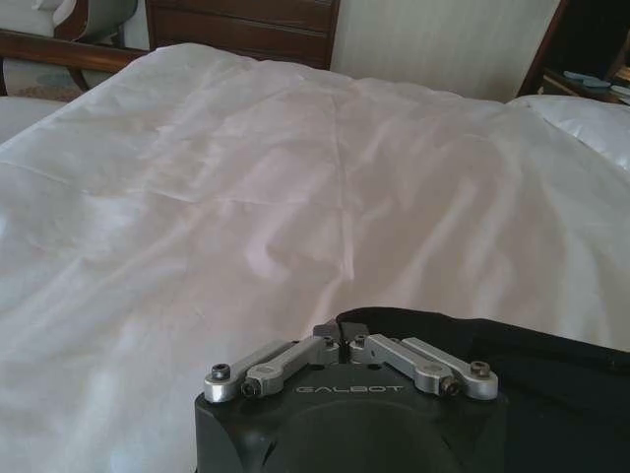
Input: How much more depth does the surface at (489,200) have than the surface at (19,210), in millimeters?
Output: 203
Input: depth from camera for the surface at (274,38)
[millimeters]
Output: 2402
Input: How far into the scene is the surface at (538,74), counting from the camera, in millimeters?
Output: 2842
